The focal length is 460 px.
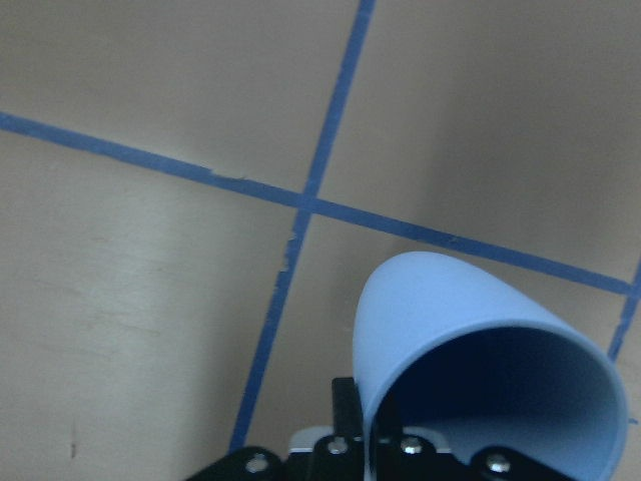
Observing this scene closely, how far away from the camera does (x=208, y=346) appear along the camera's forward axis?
1.004 ft

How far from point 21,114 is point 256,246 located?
16.3cm

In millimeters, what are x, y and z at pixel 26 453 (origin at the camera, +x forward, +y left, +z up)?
(303, 195, -139)

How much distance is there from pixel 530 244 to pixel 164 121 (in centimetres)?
25.3

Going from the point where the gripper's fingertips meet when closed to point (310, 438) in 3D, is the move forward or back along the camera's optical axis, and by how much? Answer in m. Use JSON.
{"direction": "back", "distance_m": 0.035}

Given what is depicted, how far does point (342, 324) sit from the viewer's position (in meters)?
0.312

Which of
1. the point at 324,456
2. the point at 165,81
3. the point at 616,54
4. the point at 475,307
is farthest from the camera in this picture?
the point at 616,54

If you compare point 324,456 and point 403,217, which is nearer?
point 324,456

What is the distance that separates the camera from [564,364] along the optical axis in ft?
0.531

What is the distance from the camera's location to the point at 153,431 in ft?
1.013

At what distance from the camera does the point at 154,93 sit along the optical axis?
287 mm

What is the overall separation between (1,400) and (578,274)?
0.394 m

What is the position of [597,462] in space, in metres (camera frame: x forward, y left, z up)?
(0.139, -0.082, -0.066)

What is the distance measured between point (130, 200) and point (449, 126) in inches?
8.25

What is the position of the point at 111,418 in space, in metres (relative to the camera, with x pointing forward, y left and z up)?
(0.306, 0.139, -0.116)

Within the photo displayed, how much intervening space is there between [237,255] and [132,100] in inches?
4.52

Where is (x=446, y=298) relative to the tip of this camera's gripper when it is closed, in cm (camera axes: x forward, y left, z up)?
(0.2, -3.0, 3.8)

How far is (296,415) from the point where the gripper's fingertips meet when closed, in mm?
170

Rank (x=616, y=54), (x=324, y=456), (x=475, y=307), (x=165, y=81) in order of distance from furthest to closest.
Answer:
1. (x=616, y=54)
2. (x=165, y=81)
3. (x=475, y=307)
4. (x=324, y=456)

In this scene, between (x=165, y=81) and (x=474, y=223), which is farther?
(x=474, y=223)

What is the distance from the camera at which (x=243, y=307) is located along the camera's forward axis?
305mm

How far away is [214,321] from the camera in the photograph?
11.99 inches

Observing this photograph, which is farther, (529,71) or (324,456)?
(529,71)

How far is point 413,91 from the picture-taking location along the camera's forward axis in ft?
0.981

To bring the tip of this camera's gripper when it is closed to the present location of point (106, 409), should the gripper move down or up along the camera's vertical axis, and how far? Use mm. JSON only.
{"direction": "down", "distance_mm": 52}

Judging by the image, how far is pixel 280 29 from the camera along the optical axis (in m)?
0.288

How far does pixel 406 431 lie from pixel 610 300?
0.265m
